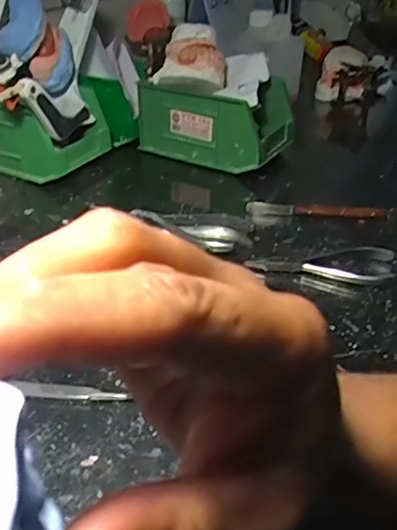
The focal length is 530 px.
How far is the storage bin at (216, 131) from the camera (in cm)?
65.7
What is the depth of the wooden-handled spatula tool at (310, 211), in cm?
53.1
